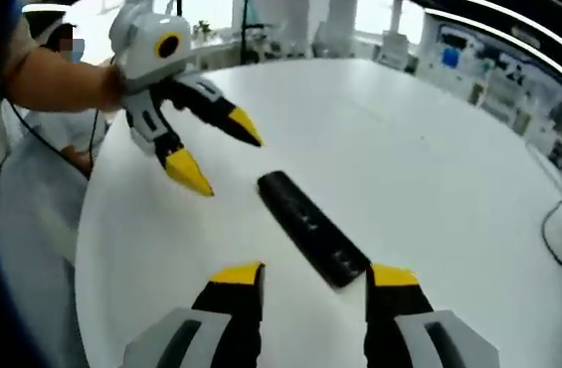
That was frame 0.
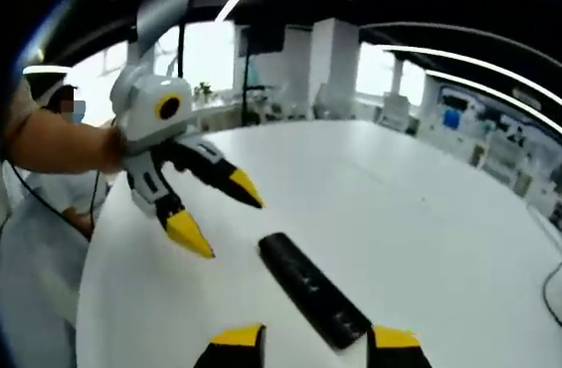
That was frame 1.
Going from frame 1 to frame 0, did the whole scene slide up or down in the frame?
up

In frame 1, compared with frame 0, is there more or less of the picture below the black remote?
less

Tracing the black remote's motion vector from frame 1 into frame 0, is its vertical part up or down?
up

